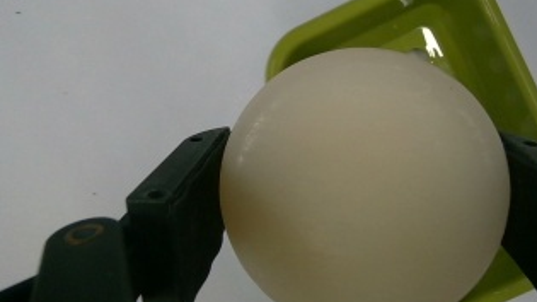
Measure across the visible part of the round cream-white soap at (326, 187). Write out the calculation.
True size: about 6.1 cm
Edge pixels: (220, 187), (508, 187)
Size in the image = 508 - 220 = 288 px
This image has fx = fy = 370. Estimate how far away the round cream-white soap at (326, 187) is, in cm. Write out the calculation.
Depth = focal length * true size / size in the image = 370 * 6.1 / 288 = 7.8 cm
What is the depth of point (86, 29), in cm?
18.1
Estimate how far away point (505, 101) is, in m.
0.15
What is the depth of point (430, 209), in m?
0.07
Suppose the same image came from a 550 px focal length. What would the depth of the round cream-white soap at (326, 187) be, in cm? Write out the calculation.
Depth = focal length * true size / size in the image = 550 * 6.1 / 288 = 11.6 cm
